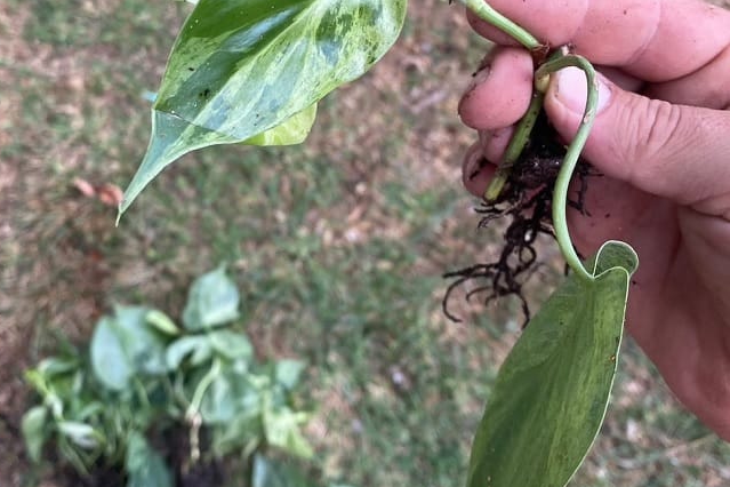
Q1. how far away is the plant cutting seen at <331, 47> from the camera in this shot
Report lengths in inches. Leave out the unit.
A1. 10.2

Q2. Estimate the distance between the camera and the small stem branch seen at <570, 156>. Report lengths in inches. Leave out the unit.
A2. 10.4

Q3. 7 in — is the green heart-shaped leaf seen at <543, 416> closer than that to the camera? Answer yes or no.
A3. No.

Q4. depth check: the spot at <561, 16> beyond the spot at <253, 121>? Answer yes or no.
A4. Yes.

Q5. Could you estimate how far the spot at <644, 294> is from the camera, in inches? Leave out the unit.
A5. 15.3

